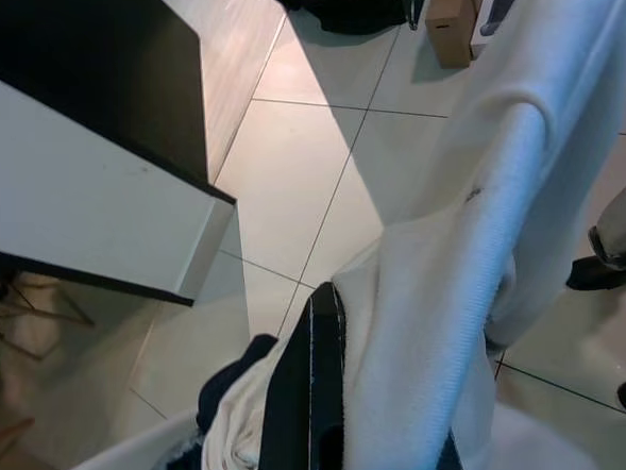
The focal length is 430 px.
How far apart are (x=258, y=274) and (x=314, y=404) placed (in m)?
1.142

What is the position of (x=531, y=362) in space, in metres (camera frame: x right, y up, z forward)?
(0.441, -0.256, 0.869)

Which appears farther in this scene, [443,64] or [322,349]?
[443,64]

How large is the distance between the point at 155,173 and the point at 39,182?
261 mm

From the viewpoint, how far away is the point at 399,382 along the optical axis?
0.063 m

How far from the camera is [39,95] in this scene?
0.877 m

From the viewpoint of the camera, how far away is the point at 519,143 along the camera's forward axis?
0.070 meters

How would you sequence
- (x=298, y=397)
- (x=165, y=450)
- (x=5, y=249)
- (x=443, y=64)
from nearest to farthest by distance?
(x=298, y=397), (x=165, y=450), (x=5, y=249), (x=443, y=64)

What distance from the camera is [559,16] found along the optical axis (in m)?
0.087

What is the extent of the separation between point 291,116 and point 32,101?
694mm

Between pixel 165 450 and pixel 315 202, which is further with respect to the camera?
pixel 315 202

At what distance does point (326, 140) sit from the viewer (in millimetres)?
1246

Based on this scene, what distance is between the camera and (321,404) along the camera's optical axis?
6.6 centimetres

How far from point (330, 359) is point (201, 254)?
1.211 metres

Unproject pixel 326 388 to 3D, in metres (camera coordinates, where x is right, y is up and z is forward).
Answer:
(0.002, -0.024, 0.068)

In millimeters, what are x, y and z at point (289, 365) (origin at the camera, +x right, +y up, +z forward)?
(-4, -23, 75)

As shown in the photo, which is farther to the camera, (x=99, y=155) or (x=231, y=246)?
(x=231, y=246)

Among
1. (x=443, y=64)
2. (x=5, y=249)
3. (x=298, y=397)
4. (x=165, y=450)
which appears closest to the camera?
(x=298, y=397)

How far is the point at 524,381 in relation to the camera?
2.839 ft

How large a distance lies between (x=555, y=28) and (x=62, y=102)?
1034 millimetres

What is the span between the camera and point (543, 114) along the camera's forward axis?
7.6 cm

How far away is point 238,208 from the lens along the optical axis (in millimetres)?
1310

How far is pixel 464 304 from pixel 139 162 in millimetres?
1093
